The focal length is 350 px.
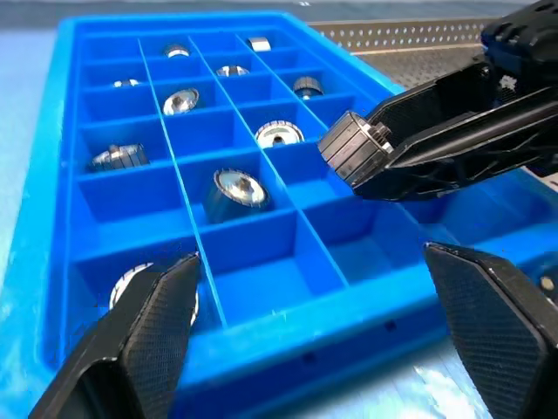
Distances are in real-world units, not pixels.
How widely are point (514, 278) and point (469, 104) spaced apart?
0.367 feet

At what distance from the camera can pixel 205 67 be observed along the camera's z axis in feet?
0.949

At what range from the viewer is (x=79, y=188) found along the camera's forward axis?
170mm

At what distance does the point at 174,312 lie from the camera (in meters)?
0.081

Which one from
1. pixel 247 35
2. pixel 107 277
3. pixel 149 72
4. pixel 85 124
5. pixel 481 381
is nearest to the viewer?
pixel 481 381

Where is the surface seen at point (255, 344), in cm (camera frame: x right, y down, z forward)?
(-0.7, 3.6, 9.5)

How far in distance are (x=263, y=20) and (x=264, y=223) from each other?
0.981ft

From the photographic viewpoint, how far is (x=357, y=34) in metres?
0.484

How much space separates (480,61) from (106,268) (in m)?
0.180

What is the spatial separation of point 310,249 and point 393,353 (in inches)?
2.29

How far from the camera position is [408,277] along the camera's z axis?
115mm

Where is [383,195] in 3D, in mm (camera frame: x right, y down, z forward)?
(43, -8, 140)

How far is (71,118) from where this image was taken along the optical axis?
0.647 ft

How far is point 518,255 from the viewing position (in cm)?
12.4

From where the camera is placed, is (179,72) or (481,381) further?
(179,72)

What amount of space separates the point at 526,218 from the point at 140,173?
0.193m

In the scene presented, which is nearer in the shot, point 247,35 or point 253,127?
point 253,127

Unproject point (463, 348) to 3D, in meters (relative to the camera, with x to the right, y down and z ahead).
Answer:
(0.045, 0.033, 0.083)

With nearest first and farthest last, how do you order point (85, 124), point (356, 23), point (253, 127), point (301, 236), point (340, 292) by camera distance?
1. point (340, 292)
2. point (301, 236)
3. point (85, 124)
4. point (253, 127)
5. point (356, 23)

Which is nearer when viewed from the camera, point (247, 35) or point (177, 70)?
point (177, 70)

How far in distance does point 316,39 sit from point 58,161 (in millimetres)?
248

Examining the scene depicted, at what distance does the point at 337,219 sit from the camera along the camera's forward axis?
183 millimetres

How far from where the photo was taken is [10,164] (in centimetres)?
23.3
